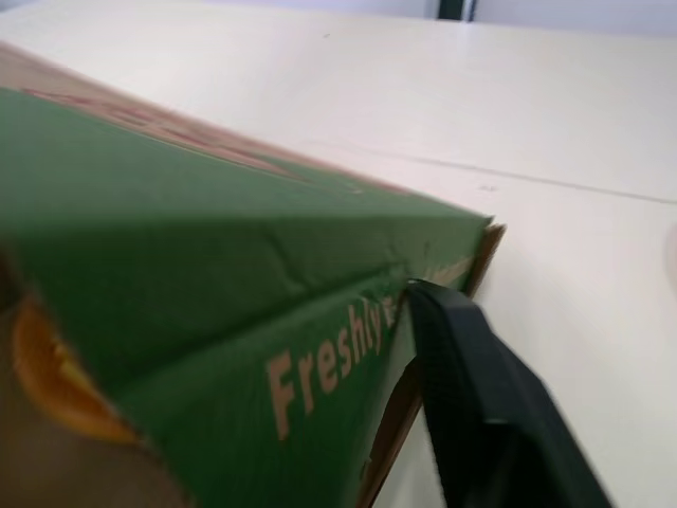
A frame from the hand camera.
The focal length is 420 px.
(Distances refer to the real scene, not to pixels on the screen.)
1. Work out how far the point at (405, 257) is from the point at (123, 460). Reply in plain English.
Best guess: 7.2 cm.
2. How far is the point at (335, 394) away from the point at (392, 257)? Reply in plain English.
About 3.3 cm.
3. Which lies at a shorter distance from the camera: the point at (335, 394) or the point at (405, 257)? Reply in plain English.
Looks like the point at (335, 394).
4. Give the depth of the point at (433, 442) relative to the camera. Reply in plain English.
That's 7.6 cm.
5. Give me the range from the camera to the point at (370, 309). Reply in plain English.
8.5 cm.
